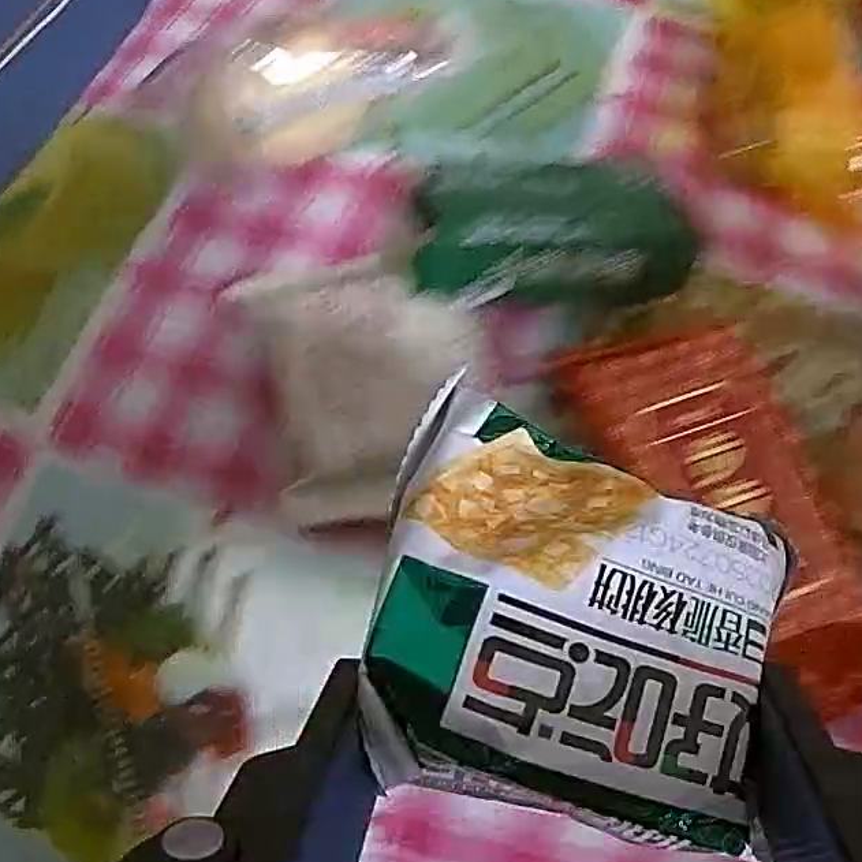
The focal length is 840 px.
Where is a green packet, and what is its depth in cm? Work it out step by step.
Location: (563, 646)
Edge pixels: (384, 576), (764, 653)
Apparent size = √((764 - 384)² + (653 - 576)²) = 388 px
Real size ≈ 5.2 cm
Distance = focal length · real size / apparent size = 840 · 5.2 / 388 = 11.3 cm
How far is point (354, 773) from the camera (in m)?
0.10
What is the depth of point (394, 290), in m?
0.22
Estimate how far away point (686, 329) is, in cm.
23.0
